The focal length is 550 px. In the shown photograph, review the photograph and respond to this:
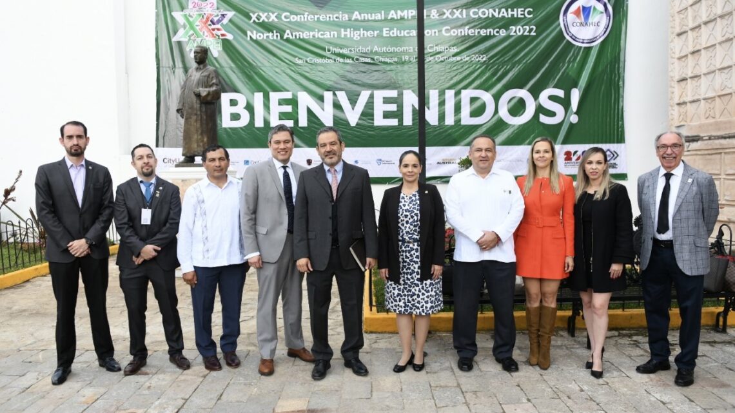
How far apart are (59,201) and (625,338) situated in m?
4.79

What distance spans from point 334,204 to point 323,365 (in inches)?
47.6

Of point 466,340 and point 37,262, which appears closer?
point 466,340

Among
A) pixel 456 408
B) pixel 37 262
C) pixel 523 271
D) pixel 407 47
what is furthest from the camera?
pixel 407 47

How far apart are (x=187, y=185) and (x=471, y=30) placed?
6.09 m

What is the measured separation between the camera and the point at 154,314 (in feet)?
19.7

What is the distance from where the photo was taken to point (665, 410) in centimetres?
341

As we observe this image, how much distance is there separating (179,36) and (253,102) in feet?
6.29

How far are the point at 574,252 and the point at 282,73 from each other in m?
7.91

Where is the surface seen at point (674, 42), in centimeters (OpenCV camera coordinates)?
(563, -300, 1009)

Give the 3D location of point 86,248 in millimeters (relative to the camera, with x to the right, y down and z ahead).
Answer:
(-2053, 306, 4027)

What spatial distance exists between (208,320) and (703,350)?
405cm

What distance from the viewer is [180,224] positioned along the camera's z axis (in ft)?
13.8

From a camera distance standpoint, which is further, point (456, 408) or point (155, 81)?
point (155, 81)

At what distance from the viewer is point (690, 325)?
12.9ft

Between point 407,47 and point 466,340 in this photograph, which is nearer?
point 466,340

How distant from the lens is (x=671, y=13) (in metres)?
10.2

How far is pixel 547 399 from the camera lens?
3.61 m

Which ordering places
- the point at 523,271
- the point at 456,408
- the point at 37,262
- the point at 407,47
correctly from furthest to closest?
the point at 407,47, the point at 37,262, the point at 523,271, the point at 456,408

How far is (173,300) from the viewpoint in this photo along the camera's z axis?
14.1 feet

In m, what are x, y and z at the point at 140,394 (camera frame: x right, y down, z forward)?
(-1.56, 1.30, 3.80)

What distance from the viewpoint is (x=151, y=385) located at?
396 cm

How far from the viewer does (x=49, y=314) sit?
6.16 metres
